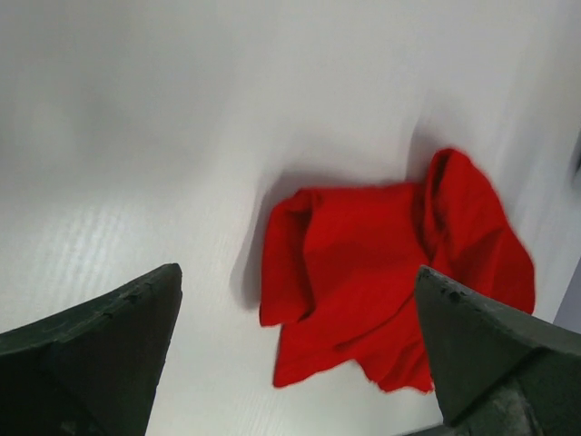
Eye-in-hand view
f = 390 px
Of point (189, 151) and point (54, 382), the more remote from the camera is point (189, 151).
